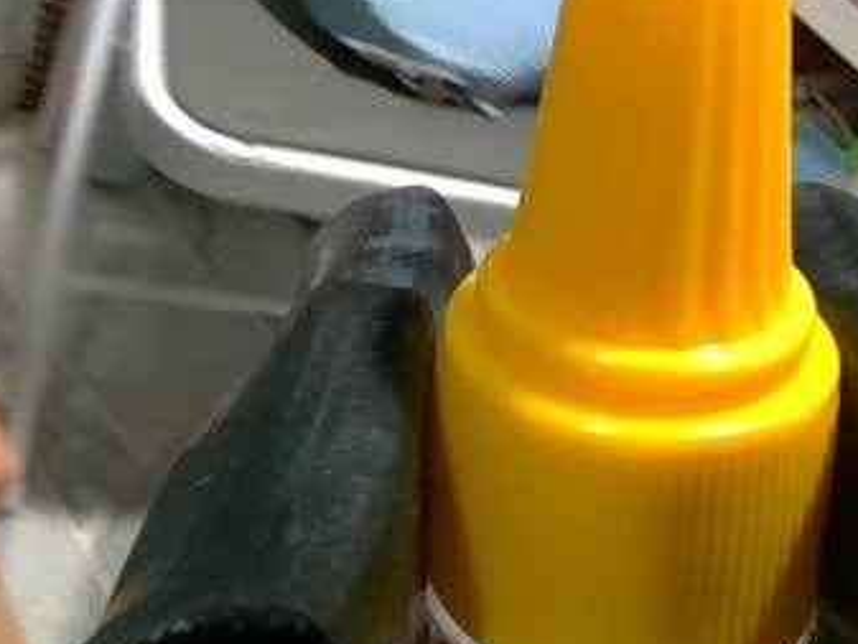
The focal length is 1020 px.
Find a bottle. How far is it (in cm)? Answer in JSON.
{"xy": [627, 344], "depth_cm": 6.4}
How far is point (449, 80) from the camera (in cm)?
71.3
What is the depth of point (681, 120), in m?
0.062
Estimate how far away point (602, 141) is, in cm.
6.4
